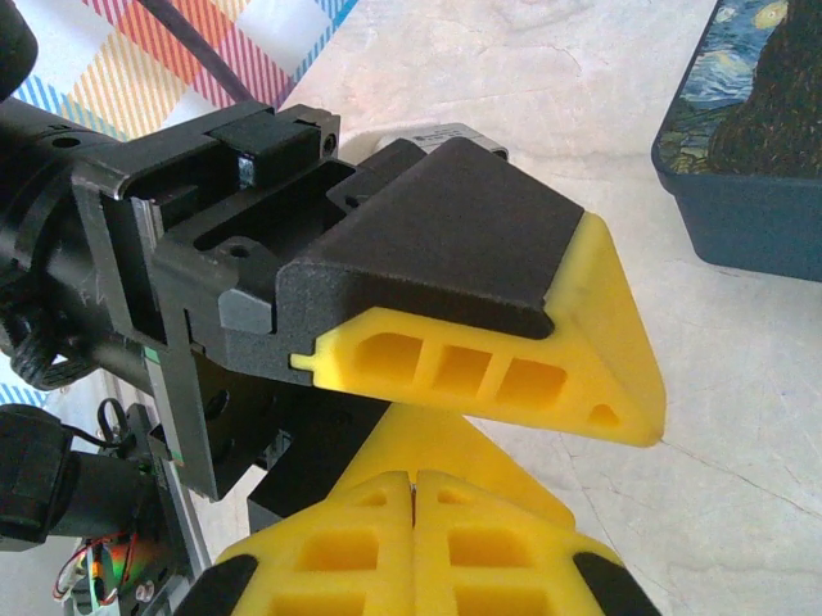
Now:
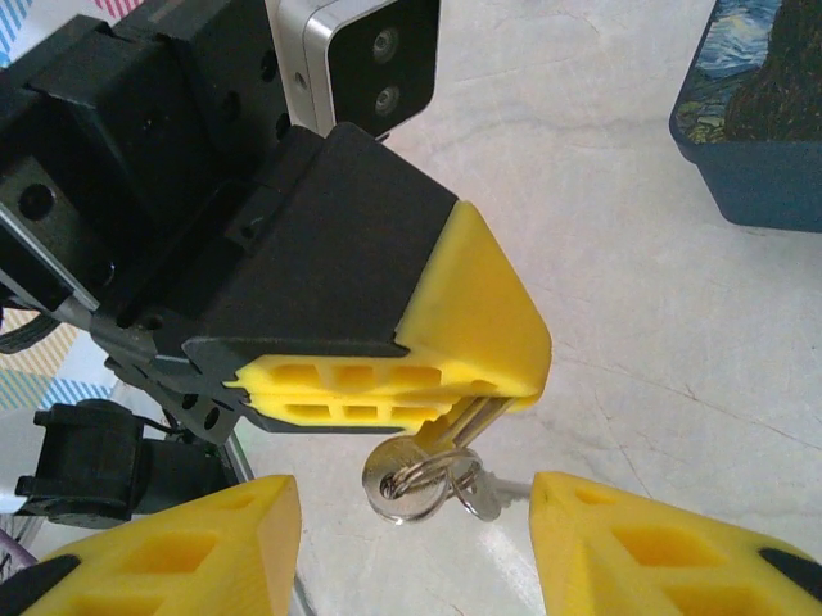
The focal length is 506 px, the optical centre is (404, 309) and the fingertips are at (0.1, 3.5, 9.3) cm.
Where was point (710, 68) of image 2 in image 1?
[695, 100]
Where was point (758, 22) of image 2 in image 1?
[744, 58]
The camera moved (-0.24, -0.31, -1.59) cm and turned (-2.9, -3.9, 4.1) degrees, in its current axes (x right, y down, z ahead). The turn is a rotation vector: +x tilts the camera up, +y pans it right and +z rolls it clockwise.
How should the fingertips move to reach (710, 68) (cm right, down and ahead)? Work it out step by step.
Same point in image 1: (695, 100)
Lens distortion: small
Without the rotation = (695, 100) rotated by (2.9, 3.9, -4.1) degrees = (733, 36)
Shift in y = 36 - 68 = -32 px
Pixels from centre = 36 - 309 = -273 px
Depth = (focal length * move down - pixels from centre * move ahead) / shift = (506 * (-0.31) - (-273) * (-1.59)) / (-32) = (-156.86 - 434.07) / (-32) = -590.93 / (-32) = 18.5 cm
Right of the camera = (x - centre x) * depth / focal length = (710 - 404) * 18.5 / 506 = 11.2 cm
Down from the camera = (y - centre y) * depth / focal length = (68 - 309) * 18.5 / 506 = -8.8 cm
Offset = (right, down, depth) - fingertips = (11.2, -8.8, 18.5) - (0.1, 3.5, 9.3) = (11.1, -12.3, 9.2) cm
Would closing now pinch that exact spot? no
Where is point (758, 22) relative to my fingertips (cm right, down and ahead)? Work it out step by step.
Same point in image 1: (744, 58)
Lens distortion: small
Without the rotation = (744, 58) rotated by (2.9, 3.9, -4.1) degrees = (786, -16)
Shift in y = -16 - 22 = -38 px
Pixels from centre = -16 - 309 = -325 px
Depth = (focal length * move down - pixels from centre * move ahead) / shift = (506 * (-0.31) - (-325) * (-1.59)) / (-38) = (-156.86 - 516.75) / (-38) = -673.61 / (-38) = 17.7 cm
Right of the camera: about 12.5 cm
Down from the camera: about -10.2 cm
Offset = (right, down, depth) - fingertips = (12.5, -10.2, 17.7) - (0.1, 3.5, 9.3) = (12.4, -13.7, 8.4) cm
Would closing now pinch that exact spot? no
